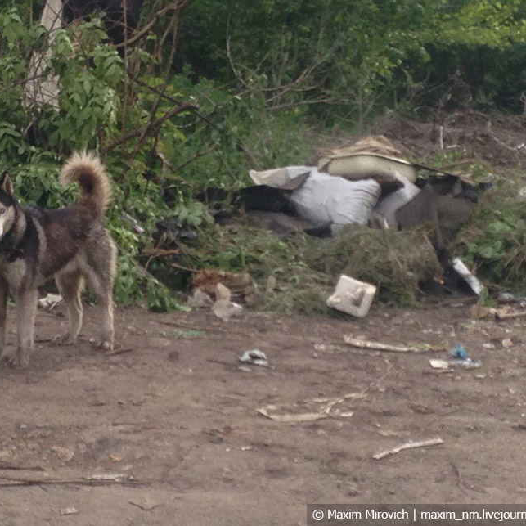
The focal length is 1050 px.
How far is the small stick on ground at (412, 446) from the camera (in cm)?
574.6
